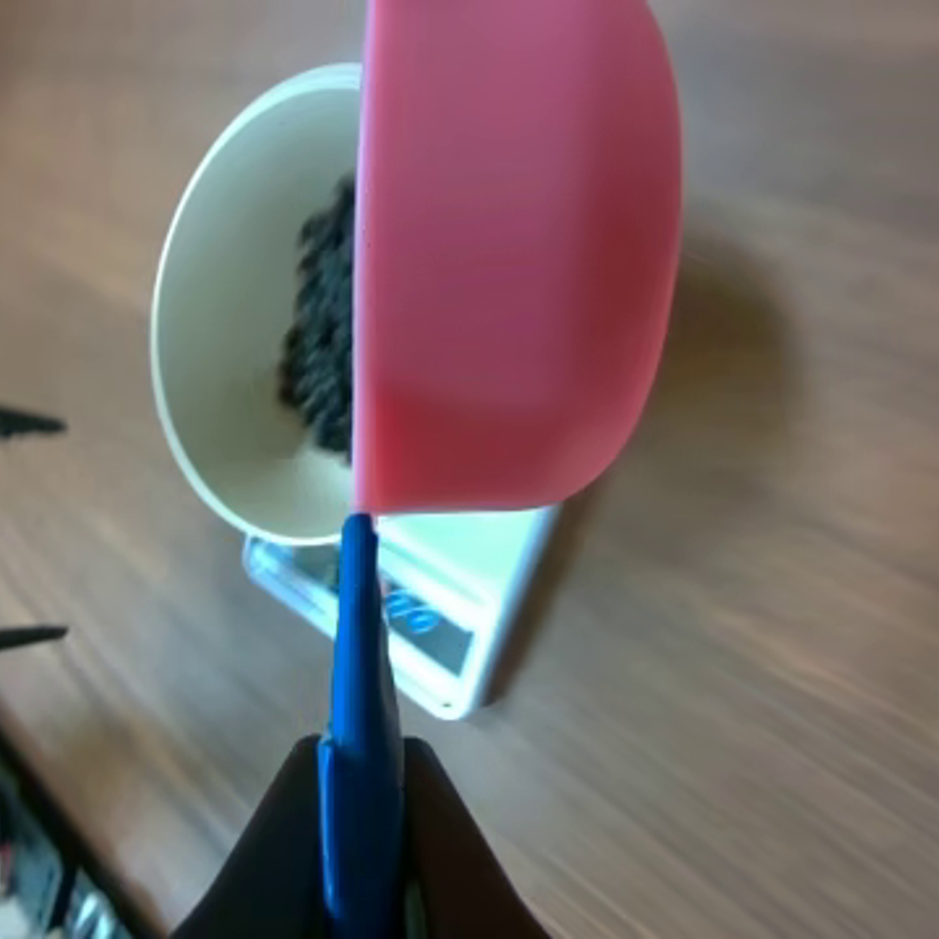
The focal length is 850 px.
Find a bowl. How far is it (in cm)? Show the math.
Location: (267, 481)
Opposite edges: (248, 532), (259, 97)
Size in pixels = √((259 - 248)² + (532 - 97)²) = 435 px
Physical size ≈ 16.5 cm
Distance = focal length × physical size / size in pixels = 850 × 16.5 / 435 = 32.2 cm
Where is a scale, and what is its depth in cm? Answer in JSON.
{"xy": [460, 559], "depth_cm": 35.7}
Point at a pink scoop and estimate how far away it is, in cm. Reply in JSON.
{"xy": [522, 147], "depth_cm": 9.0}
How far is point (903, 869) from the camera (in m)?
0.274
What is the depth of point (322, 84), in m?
0.299
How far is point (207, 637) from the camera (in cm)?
49.9
